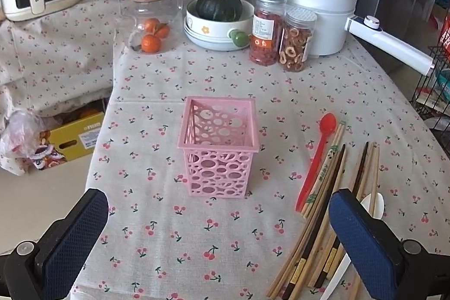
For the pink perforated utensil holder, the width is 8 cm.
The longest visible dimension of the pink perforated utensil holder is 12 cm.
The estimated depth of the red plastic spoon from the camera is 41 cm.
